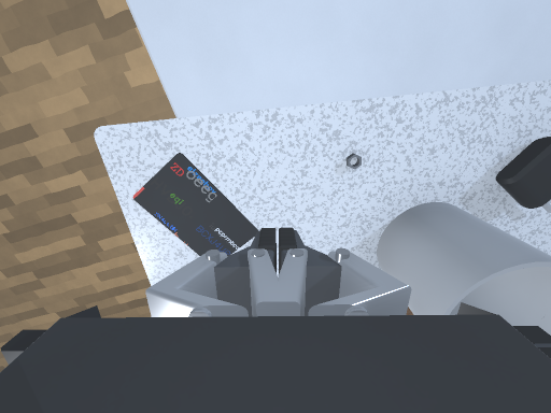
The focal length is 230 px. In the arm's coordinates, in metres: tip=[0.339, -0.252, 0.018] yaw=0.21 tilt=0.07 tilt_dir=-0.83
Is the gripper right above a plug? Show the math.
Plug: pixel (530, 175)
Spot straight below the gripper: (273, 192)
Offset right in the picture: about 0.179 m
Offset up in the picture: about 0.014 m
Picture right, in the arm's axes = (cos(yaw), sin(yaw)) = (cos(0.21), sin(0.21)) = (0.978, 0.208)
Picture up, in the arm's axes = (-sin(yaw), cos(yaw)) = (-0.208, 0.978)
Move = offset right * picture right + offset up * picture up = 0.179 * (0.978, 0.208) + 0.014 * (-0.208, 0.978) = (0.172, 0.051) m
New position = tip + move = (0.339, -0.252) + (0.172, 0.051) = (0.511, -0.201) m
Distance to move = sqrt(0.172^2 + 0.051^2) = 0.179 m
Lined up (within 0.02 m)? 0.179 >= 0.02, so no
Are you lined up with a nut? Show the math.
Nut: pixel (357, 162)
Spot straight below the gripper: (273, 192)
Offset right in the picture: about 0.062 m
Offset up in the picture: about 0.023 m
Picture right, in the arm's axes = (cos(yaw), sin(yaw)) = (cos(0.21), sin(0.21)) = (0.978, 0.208)
Picture up, in the arm's axes = (-sin(yaw), cos(yaw)) = (-0.208, 0.978)
Move = offset right * picture right + offset up * picture up = 0.062 * (0.978, 0.208) + 0.023 * (-0.208, 0.978) = (0.056, 0.035) m
New position = tip + move = (0.339, -0.252) + (0.056, 0.035) = (0.395, -0.217) m
Distance to move = sqrt(0.056^2 + 0.035^2) = 0.066 m
Lined up (within 0.02 m)? 0.066 >= 0.02, so no
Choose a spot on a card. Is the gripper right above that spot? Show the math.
Card: pixel (194, 209)
Spot straight below the gripper: (273, 192)
Offset right in the picture: about -0.062 m
Offset up in the picture: about -0.011 m
Picture right, in the arm's axes = (cos(yaw), sin(yaw)) = (cos(0.21), sin(0.21)) = (0.978, 0.208)
Picture up, in the arm's axes = (-sin(yaw), cos(yaw)) = (-0.208, 0.978)
Move = offset right * picture right + offset up * picture up = -0.062 * (0.978, 0.208) + (-0.011) * (-0.208, 0.978) = (-0.058, -0.024) m
New position = tip + move = (0.339, -0.252) + (-0.058, -0.024) = (0.281, -0.276) m
Distance to move = sqrt((-0.058)^2 + (-0.024)^2) = 0.063 m
Lined up (within 0.02 m)? 0.063 >= 0.02, so no
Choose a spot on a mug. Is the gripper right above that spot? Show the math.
Mug: pixel (464, 261)
Spot straight below the gripper: (273, 192)
Offset right in the picture: about 0.104 m
Offset up in the picture: about -0.020 m
Picture right, in the arm's axes = (cos(yaw), sin(yaw)) = (cos(0.21), sin(0.21)) = (0.978, 0.208)
Picture up, in the arm's axes = (-sin(yaw), cos(yaw)) = (-0.208, 0.978)
Move = offset right * picture right + offset up * picture up = 0.104 * (0.978, 0.208) + (-0.020) * (-0.208, 0.978) = (0.106, 0.002) m
New position = tip + move = (0.339, -0.252) + (0.106, 0.002) = (0.445, -0.250) m
Distance to move = sqrt(0.106^2 + 0.002^2) = 0.106 m
Lined up (within 0.02 m)? 0.106 >= 0.02, so no
